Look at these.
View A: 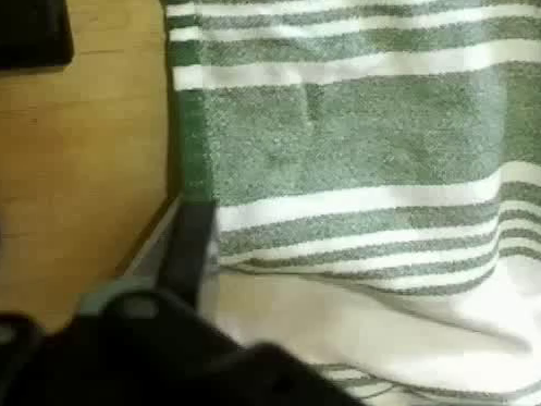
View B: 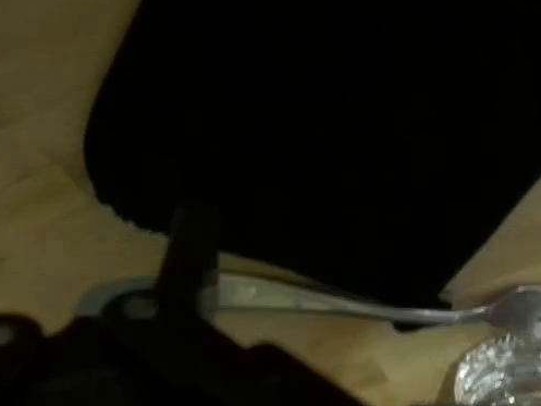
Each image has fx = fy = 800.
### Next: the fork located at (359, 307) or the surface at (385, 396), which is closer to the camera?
The fork located at (359, 307).

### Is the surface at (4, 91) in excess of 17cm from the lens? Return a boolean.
True

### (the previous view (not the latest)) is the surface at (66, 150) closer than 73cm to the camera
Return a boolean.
True

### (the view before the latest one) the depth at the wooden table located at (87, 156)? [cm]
38.3cm.

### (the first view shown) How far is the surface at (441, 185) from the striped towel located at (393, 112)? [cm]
4.6cm.

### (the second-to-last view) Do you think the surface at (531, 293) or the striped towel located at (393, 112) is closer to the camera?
The striped towel located at (393, 112).

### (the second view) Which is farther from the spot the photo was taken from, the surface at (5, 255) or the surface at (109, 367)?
The surface at (5, 255).

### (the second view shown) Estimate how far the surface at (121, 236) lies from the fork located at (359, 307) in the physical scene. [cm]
10.2cm.

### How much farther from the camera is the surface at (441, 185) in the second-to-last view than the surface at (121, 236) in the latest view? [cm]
8.3cm.

